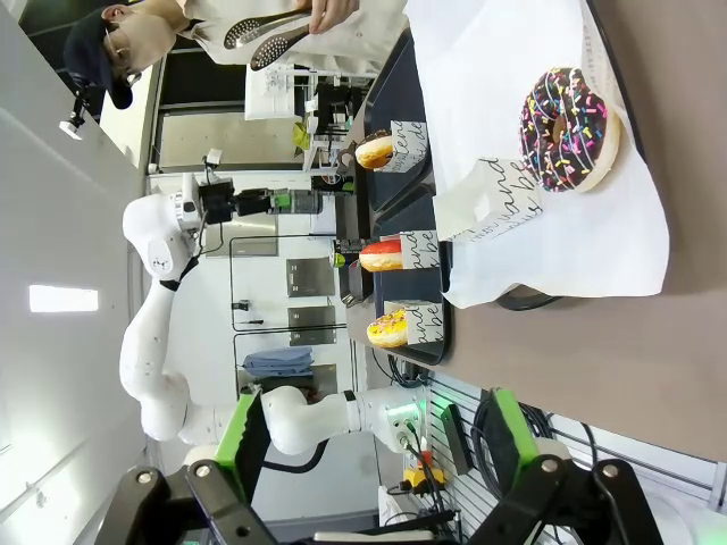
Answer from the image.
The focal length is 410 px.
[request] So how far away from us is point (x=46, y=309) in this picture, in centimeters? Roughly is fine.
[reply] 205 centimeters
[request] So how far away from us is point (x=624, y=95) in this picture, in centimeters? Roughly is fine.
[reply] 23 centimeters
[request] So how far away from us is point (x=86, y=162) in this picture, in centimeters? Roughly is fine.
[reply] 252 centimeters
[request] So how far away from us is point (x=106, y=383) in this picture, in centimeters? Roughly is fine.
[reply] 266 centimeters
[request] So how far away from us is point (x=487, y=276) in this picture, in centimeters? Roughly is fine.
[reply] 42 centimeters
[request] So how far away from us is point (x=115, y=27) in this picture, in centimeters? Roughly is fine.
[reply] 58 centimeters
